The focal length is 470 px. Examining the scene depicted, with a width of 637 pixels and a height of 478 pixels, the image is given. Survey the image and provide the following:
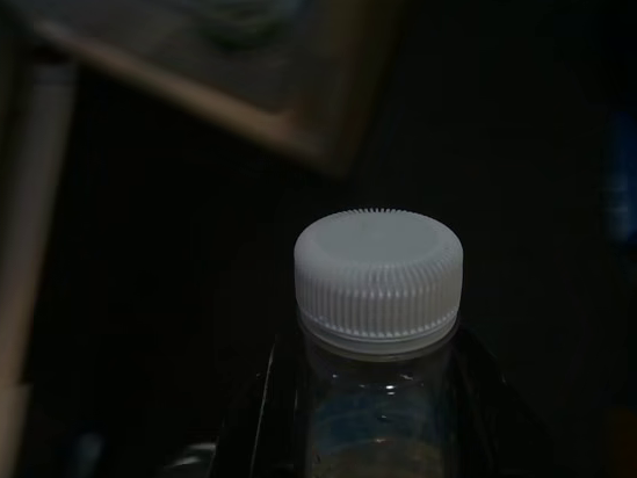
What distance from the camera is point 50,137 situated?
546 mm

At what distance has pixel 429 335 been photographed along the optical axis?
0.237ft

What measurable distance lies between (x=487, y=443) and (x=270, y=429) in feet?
0.106

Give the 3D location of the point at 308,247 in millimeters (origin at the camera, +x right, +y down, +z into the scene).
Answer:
(-2, 1, 76)

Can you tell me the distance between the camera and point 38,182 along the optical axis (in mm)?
540

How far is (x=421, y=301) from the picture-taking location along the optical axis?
69 millimetres

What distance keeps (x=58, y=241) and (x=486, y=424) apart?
573 mm

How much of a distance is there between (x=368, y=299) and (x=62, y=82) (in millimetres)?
592

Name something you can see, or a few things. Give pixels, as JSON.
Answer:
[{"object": "clear water bottle", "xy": [378, 277]}]

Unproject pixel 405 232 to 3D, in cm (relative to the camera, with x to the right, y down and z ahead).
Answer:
(1.5, -0.1, 7.9)

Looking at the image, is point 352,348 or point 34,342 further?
point 34,342

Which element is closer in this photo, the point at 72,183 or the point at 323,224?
the point at 323,224

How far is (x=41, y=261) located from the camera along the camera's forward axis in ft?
1.752

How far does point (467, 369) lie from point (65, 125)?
60.0 centimetres

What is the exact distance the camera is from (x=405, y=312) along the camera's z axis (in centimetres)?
6.9

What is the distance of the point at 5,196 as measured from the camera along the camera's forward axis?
0.518m

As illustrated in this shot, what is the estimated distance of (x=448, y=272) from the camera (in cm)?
7.2
